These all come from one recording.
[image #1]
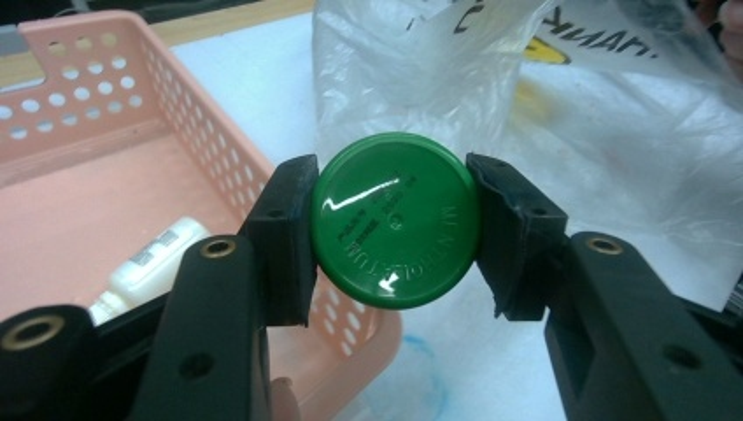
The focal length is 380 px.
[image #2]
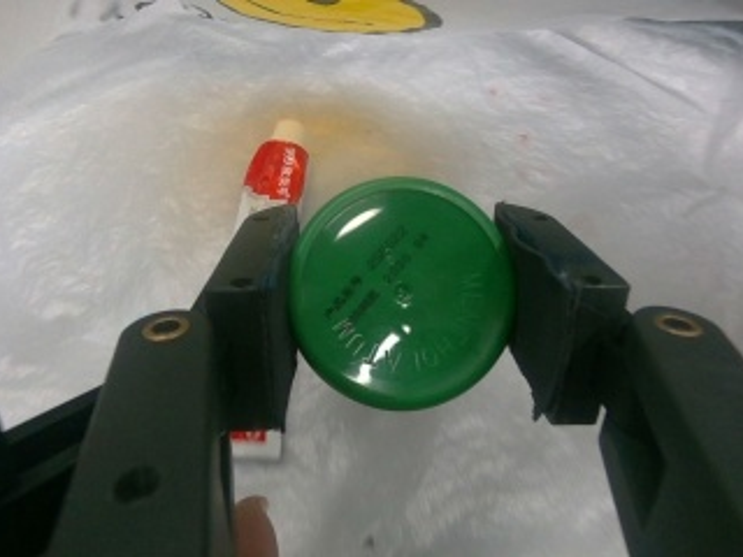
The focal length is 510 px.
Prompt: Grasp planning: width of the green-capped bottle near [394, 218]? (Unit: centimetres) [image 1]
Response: 3.6 cm.

